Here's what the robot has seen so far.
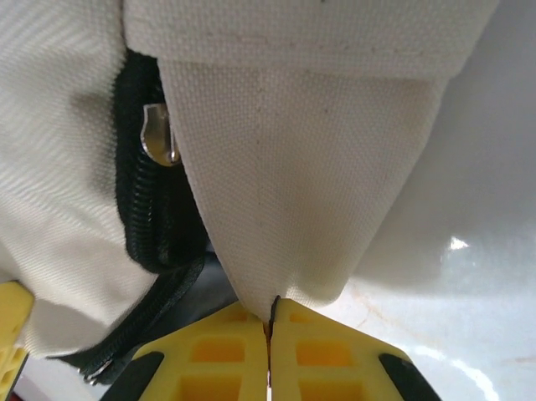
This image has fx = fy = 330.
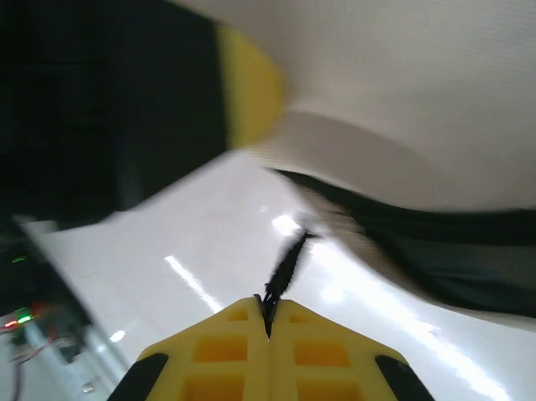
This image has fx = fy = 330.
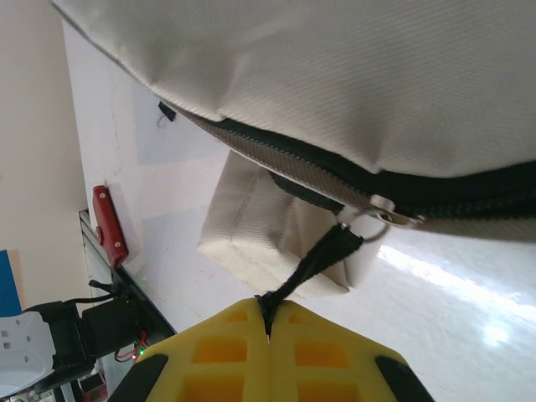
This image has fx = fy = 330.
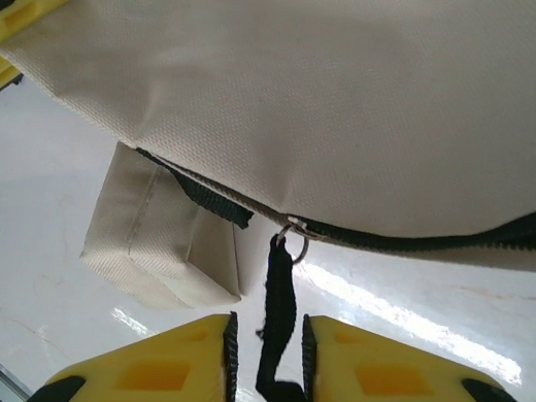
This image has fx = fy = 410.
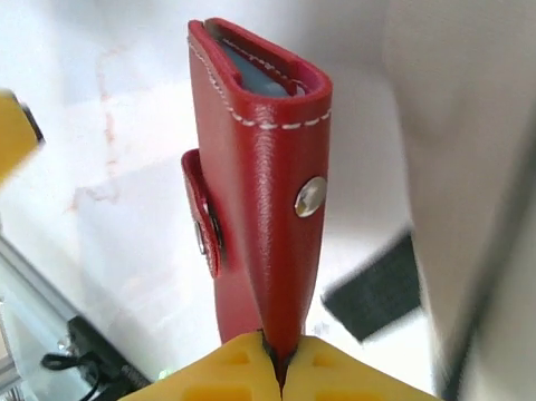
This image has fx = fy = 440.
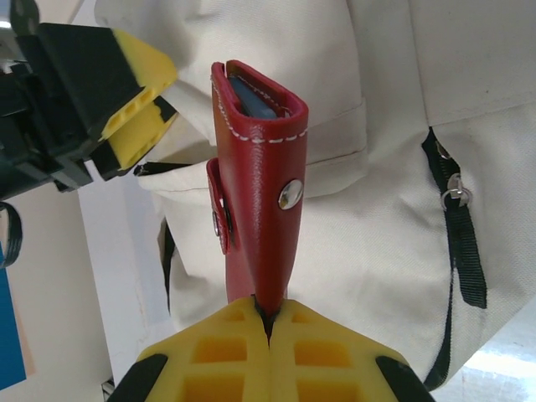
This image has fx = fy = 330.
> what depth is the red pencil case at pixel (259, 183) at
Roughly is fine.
Looks like 0.07 meters.
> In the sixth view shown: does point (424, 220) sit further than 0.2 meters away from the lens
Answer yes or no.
No.
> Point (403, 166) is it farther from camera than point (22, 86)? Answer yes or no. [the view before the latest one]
No.
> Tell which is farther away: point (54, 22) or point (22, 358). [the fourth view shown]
That would be point (22, 358).
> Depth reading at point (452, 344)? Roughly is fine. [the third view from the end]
Close to 0.15 meters.
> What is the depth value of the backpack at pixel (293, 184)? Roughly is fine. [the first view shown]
It's 0.07 meters away.
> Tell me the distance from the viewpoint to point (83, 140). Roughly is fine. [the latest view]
That's 0.17 meters.
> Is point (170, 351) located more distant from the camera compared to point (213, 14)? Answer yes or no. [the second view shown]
No.
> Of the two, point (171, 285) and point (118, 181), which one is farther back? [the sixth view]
Point (118, 181).
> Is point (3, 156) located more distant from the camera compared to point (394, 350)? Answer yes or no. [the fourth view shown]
Yes.
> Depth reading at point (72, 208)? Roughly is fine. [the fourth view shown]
Its depth is about 0.24 meters.
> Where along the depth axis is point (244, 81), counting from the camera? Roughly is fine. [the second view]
Around 0.10 meters.
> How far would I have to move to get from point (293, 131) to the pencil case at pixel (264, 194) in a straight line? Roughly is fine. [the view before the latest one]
0.01 meters
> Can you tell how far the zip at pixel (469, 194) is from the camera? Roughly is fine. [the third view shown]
0.10 meters from the camera.
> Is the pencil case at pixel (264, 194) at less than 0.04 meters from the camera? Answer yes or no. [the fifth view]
No.
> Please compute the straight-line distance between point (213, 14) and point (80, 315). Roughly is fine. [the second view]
I'd say 0.28 meters.
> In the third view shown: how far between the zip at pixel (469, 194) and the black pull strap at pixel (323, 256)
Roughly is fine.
Close to 0.05 meters.
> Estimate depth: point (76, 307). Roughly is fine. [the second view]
0.30 meters.
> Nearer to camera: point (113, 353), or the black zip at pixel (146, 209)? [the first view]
The black zip at pixel (146, 209) sits closer.
